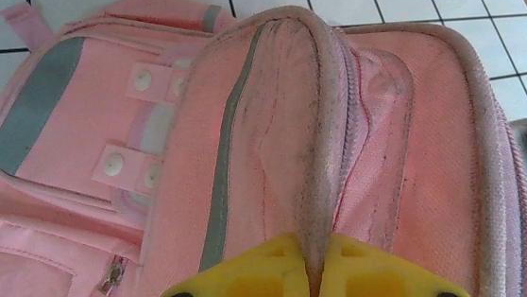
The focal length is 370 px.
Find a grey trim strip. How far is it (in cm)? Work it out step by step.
Pixel: (47, 82)
Endpoints: (21, 91), (53, 110)
Apparent size = √((53 - 21)² + (110 - 91)²) = 37 px
Physical size ≈ 3.0 cm
Depth = focal length × physical size / apparent size = 370 × 3.0 / 37 = 30.0 cm
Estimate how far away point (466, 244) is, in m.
0.09
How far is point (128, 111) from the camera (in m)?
0.32
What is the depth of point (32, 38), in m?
0.35
